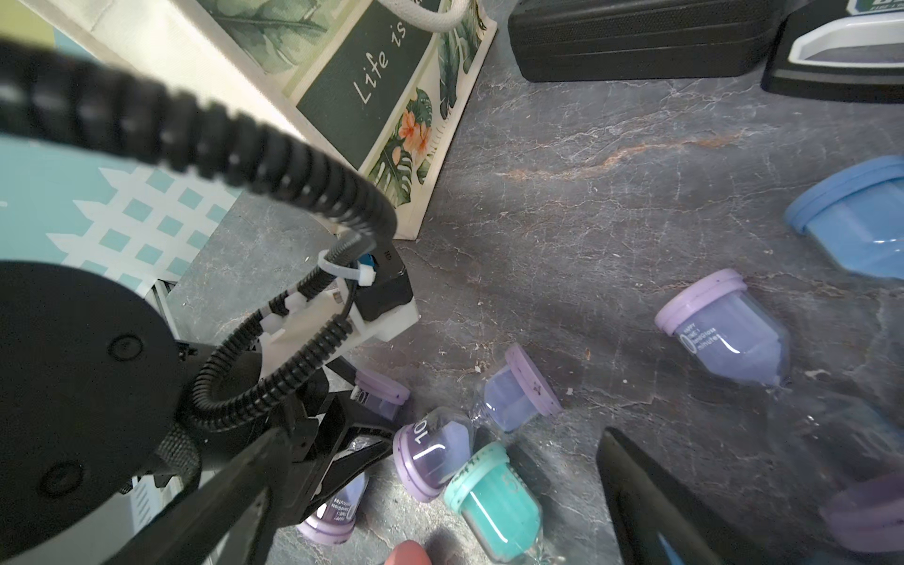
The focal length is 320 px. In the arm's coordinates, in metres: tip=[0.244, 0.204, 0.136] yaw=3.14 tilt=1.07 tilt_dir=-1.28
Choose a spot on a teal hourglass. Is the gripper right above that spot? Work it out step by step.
Teal hourglass: pixel (493, 503)
Spot straight below the gripper: (542, 465)
Error right in the image ≈ -0.021 m
Error up in the image ≈ -0.016 m
Image right, in the arm's axes = (cos(yaw), sin(yaw)) = (cos(3.14), sin(3.14)) = (-1.000, 0.002)
Image up, in the arm's axes = (-sin(yaw), cos(yaw)) = (-0.002, -1.000)
Move = error right × image right + error up × image up = -0.021 × (-1.000, 0.002) + (-0.016) × (-0.002, -1.000) = (0.021, 0.016) m
Goal = tip + move = (0.244, 0.204) + (0.021, 0.016) = (0.265, 0.220) m
Length of the move = √(0.021² + 0.016²) = 0.026 m
Lined up (within 0.02 m)? 0.026 ≥ 0.02, so no
